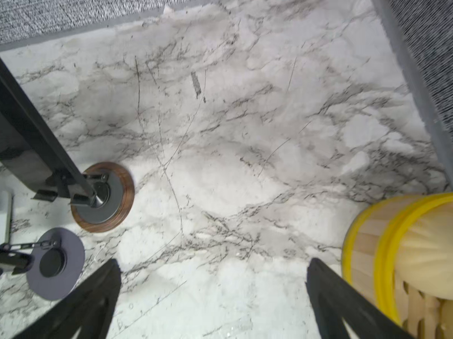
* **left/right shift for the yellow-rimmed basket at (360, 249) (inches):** right by 6.0
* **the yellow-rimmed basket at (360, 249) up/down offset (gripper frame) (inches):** down by 2.9
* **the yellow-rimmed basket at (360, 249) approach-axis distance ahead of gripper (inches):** 3.1
